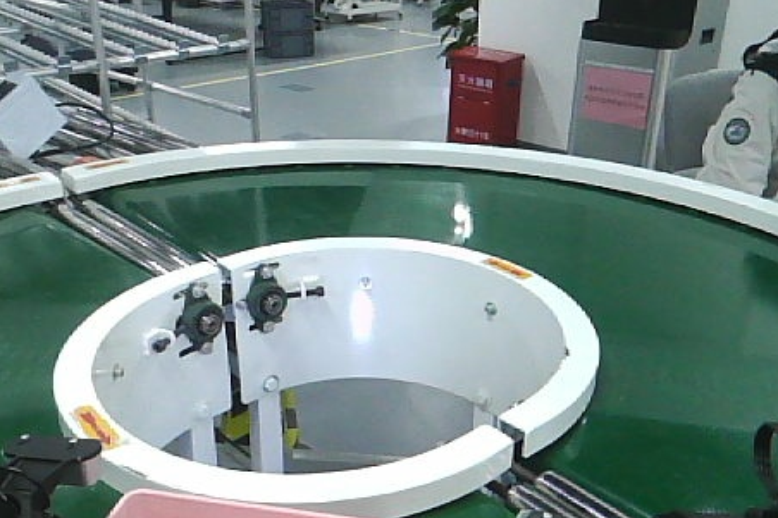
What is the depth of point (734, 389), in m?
0.994
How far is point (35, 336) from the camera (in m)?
1.099
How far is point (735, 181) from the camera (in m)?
1.925
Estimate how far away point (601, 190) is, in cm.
160.7
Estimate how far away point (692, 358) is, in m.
1.053
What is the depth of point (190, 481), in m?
0.769
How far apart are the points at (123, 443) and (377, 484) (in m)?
0.258
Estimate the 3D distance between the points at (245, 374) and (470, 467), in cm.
57.0
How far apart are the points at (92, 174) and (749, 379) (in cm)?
120.2
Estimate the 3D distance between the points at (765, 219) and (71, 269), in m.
1.121
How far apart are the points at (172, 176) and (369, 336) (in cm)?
60.3
